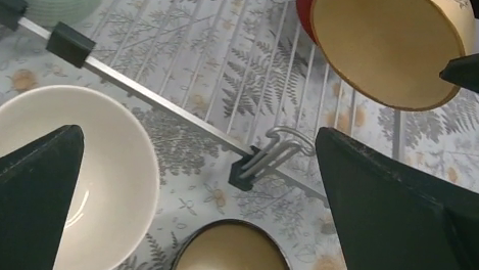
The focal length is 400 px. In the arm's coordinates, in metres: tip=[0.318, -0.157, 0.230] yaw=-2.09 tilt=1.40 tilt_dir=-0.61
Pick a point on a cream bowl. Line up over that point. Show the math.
Cream bowl: at (111, 213)
Where the gripper would land: (85, 215)
Gap right in the picture ≈ 0.014 m
Gap up in the picture ≈ 0.000 m
Picture right, in the arm's axes = (cos(yaw), sin(yaw)) = (cos(-2.09), sin(-2.09)) = (-0.496, -0.868)
Picture up, in the arm's axes = (-sin(yaw), cos(yaw)) = (0.868, -0.496)
Move = gap right · picture right + gap up · picture up = 0.014 · (-0.496, -0.868) + 0.000 · (0.868, -0.496) = (-0.007, -0.012) m
New position = tip + move = (0.318, -0.157) + (-0.007, -0.012) = (0.311, -0.169) m
Length of the move = √((-0.007)² + (-0.012)²) = 0.014 m
Lined up to begin with (within 0.02 m)? 0.014 < 0.02, so yes
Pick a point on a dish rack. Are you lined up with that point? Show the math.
Dish rack: at (243, 37)
Where the gripper would land: (85, 215)
Gap right in the picture ≈ 0.159 m
Gap up in the picture ≈ 0.225 m
Picture right, in the arm's axes = (cos(yaw), sin(yaw)) = (cos(-2.09), sin(-2.09)) = (-0.496, -0.868)
Picture up, in the arm's axes = (-sin(yaw), cos(yaw)) = (0.868, -0.496)
Move = gap right · picture right + gap up · picture up = 0.159 · (-0.496, -0.868) + 0.225 · (0.868, -0.496) = (0.116, -0.250) m
New position = tip + move = (0.318, -0.157) + (0.116, -0.250) = (0.434, -0.407) m
Length of the move = √(0.116² + (-0.250)²) = 0.276 m
Lined up (within 0.02 m)? 0.276 ≥ 0.02, so no
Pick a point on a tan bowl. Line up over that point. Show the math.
Tan bowl: at (392, 20)
Where the gripper would land: (85, 215)
Gap right in the picture ≈ 0.141 m
Gap up in the picture ≈ 0.107 m
Picture right, in the arm's axes = (cos(yaw), sin(yaw)) = (cos(-2.09), sin(-2.09)) = (-0.496, -0.868)
Picture up, in the arm's axes = (-sin(yaw), cos(yaw)) = (0.868, -0.496)
Move = gap right · picture right + gap up · picture up = 0.141 · (-0.496, -0.868) + 0.107 · (0.868, -0.496) = (0.023, -0.175) m
New position = tip + move = (0.318, -0.157) + (0.023, -0.175) = (0.341, -0.332) m
Length of the move = √(0.023² + (-0.175)²) = 0.177 m
Lined up to begin with (within 0.02 m)? 0.177 ≥ 0.02, so no
